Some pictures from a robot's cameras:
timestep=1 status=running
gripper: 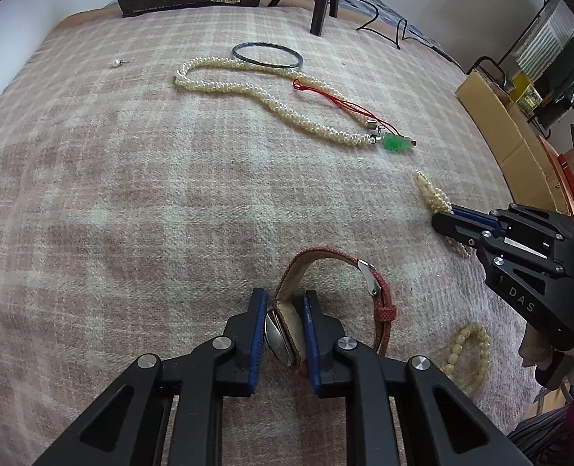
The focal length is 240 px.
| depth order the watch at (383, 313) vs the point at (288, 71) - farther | point at (288, 71) |
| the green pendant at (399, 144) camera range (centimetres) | 18.0 |
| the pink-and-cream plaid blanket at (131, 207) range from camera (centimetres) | 11.6 |
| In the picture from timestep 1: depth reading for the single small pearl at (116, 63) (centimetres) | 15.1 |
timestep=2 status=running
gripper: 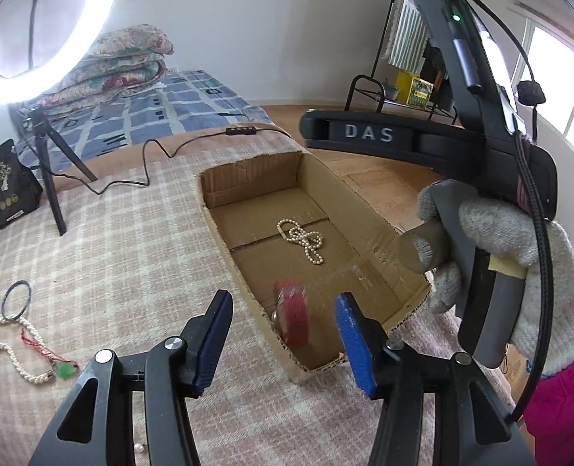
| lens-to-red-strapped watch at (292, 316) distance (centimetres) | 18.1 |
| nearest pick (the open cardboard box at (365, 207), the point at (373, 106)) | open cardboard box at (365, 207) |
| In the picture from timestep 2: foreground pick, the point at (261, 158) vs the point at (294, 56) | point at (261, 158) |
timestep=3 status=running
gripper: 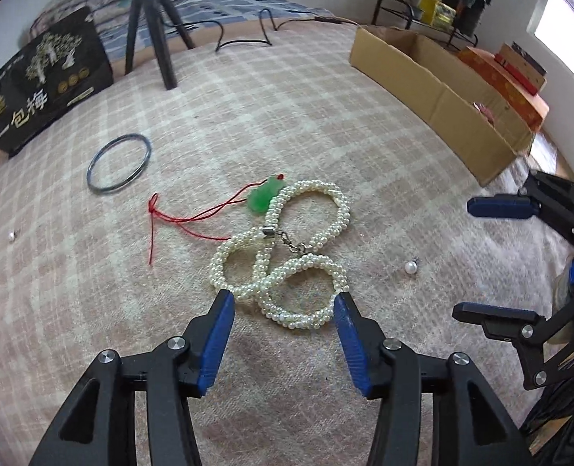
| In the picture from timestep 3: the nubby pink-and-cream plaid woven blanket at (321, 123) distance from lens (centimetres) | 21.0 |
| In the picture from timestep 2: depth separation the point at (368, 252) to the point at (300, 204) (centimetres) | 5.5 |
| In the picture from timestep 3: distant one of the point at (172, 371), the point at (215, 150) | point at (215, 150) |
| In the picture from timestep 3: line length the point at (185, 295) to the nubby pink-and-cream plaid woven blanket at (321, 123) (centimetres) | 18.3 |
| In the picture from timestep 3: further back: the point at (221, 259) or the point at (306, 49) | point at (306, 49) |
